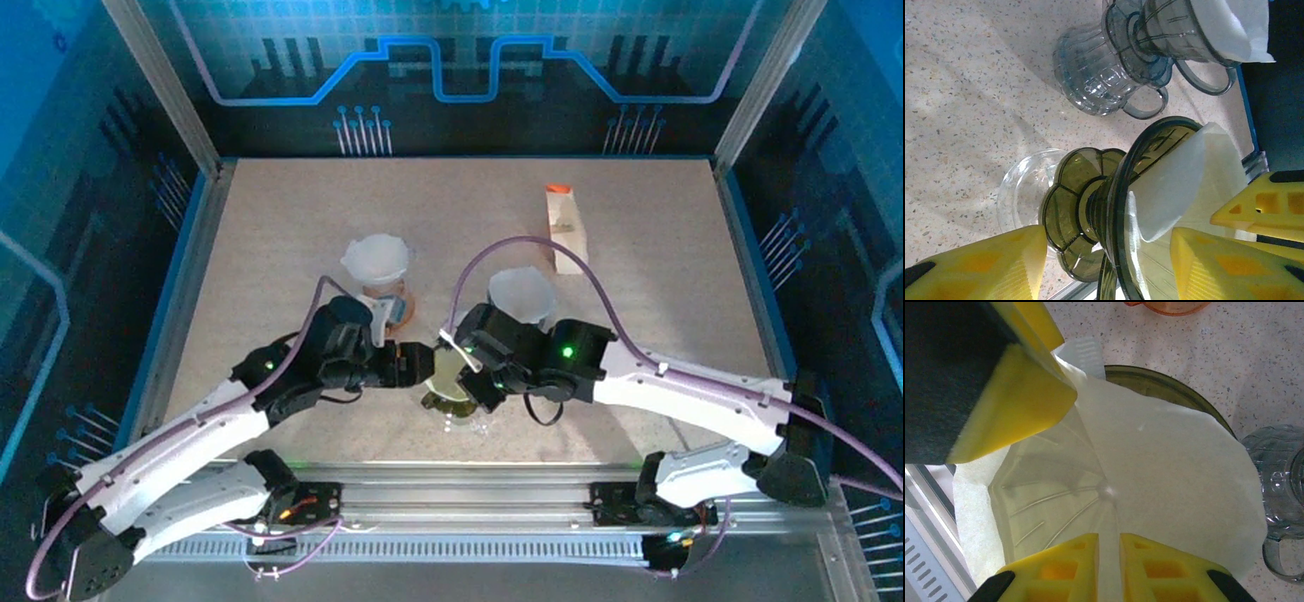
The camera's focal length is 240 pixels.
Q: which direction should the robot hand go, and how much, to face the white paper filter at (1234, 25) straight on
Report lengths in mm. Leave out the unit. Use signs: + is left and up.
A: -75, +73
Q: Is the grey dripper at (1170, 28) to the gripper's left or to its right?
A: right
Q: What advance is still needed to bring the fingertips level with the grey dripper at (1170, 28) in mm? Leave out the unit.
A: 124
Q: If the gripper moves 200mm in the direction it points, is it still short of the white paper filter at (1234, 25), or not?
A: No.
